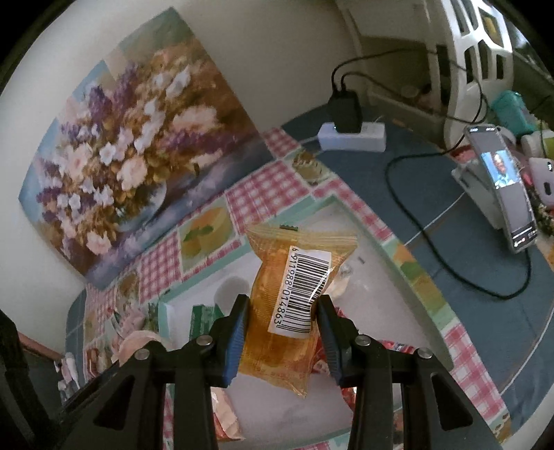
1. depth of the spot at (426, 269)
It's 18.6 centimeters away.
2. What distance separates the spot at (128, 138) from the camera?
Close to 28.0 centimeters.
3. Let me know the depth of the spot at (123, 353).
It's about 13.3 centimeters away.
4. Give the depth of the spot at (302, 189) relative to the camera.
Estimated at 31.1 centimeters.
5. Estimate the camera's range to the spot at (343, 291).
It's 20.6 centimeters away.
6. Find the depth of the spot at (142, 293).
Approximately 34.7 centimeters.
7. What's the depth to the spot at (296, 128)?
The depth is 41.1 centimeters.
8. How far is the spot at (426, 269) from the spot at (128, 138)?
Around 49.4 centimeters, point to point.
